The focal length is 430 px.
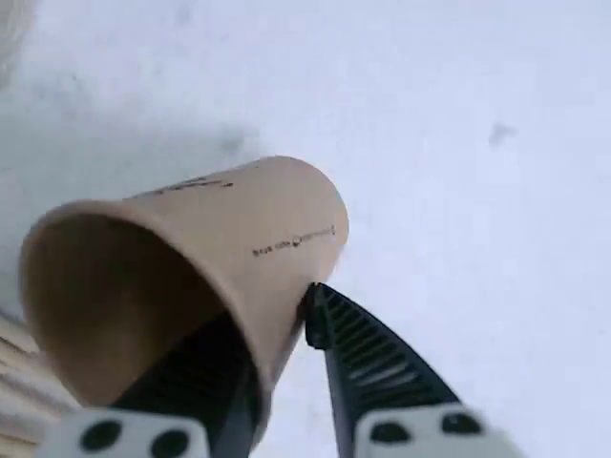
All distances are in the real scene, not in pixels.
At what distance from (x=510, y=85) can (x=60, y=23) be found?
0.231 m

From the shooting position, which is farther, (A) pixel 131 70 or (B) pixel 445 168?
(B) pixel 445 168

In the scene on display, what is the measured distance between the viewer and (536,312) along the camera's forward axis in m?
0.246

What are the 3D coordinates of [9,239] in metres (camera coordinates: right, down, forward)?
(-0.106, 0.003, 0.149)

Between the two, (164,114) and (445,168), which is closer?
(164,114)

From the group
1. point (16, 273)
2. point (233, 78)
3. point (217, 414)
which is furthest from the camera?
point (233, 78)

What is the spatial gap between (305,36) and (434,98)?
7.9 centimetres

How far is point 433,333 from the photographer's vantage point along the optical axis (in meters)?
0.219

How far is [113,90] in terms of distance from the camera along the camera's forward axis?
0.166m

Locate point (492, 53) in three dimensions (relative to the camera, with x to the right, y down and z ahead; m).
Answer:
(0.103, -0.103, 0.253)

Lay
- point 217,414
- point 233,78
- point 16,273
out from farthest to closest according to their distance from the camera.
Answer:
point 233,78 > point 16,273 > point 217,414

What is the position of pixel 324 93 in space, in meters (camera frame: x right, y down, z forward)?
(0.004, -0.066, 0.208)

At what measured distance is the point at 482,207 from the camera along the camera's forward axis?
0.789 feet

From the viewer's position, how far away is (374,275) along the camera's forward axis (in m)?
0.209

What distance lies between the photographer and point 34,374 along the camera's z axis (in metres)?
0.147

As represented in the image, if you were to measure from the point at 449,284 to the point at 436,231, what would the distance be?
2.9 cm

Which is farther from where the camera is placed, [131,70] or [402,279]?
[402,279]

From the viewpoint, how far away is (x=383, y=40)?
0.741ft

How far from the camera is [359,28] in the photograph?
22.0 centimetres

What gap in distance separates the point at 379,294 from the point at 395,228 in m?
0.034

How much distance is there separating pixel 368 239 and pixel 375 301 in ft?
0.100

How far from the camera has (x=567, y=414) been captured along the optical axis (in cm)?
24.8

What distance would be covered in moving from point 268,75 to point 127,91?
2.42 inches
